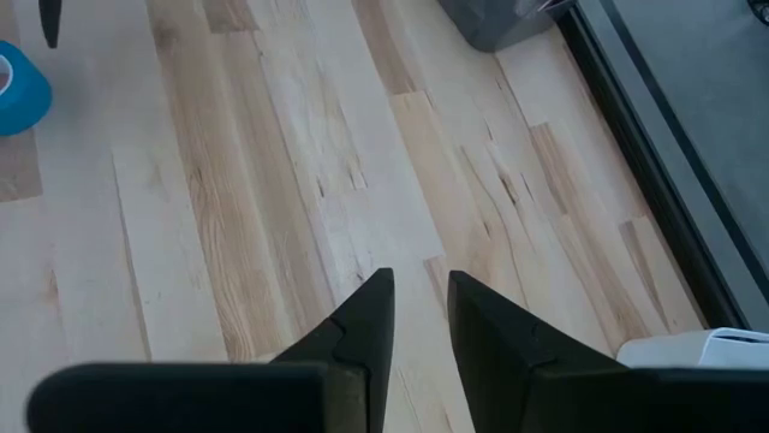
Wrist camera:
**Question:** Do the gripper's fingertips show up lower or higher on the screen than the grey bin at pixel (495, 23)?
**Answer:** lower

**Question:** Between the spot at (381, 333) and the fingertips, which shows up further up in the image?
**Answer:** the fingertips

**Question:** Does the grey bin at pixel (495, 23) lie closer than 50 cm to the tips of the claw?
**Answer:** yes

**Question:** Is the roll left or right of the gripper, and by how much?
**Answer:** 24.9 cm to the left

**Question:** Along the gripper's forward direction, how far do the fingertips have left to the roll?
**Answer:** 17.5 cm

